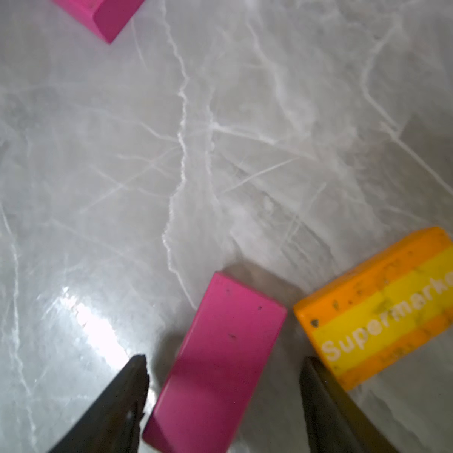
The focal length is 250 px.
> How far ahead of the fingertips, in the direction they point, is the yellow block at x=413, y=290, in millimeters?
About 7 mm.
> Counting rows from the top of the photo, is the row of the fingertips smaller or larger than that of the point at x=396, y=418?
Smaller.
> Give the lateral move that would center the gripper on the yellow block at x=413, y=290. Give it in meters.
0.065 m right.
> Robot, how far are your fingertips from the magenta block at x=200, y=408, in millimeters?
About 14 mm.
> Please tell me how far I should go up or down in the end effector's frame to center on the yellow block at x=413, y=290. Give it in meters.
0.030 m up.
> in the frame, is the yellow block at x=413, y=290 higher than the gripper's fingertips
Yes.
